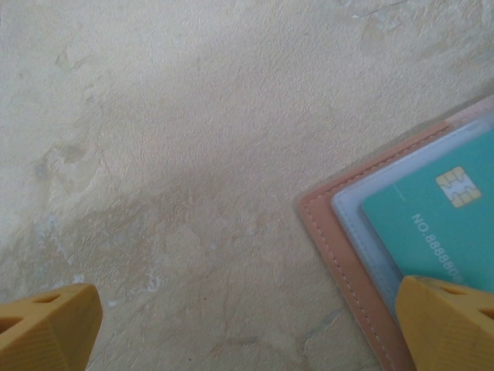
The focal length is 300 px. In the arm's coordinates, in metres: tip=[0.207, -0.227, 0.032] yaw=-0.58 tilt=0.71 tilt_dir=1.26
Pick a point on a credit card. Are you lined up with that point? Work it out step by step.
Credit card: pixel (440, 223)
Where the gripper would land if it went straight down: (258, 287)
Offset right in the image ≈ 0.060 m
Offset up in the image ≈ 0.021 m
Image right, in the arm's axes = (cos(yaw), sin(yaw)) = (cos(-0.58), sin(-0.58)) = (0.836, -0.548)
Image up, in the arm's axes = (-sin(yaw), cos(yaw)) = (0.548, 0.836)
Move = offset right * image right + offset up * image up = 0.060 * (0.836, -0.548) + 0.021 * (0.548, 0.836) = (0.062, -0.015) m
Target = tip + move = (0.207, -0.227) + (0.062, -0.015) = (0.269, -0.242) m
Distance to move = sqrt(0.062^2 + (-0.015)^2) = 0.064 m
Lined up (within 0.02 m)? 0.064 >= 0.02, so no
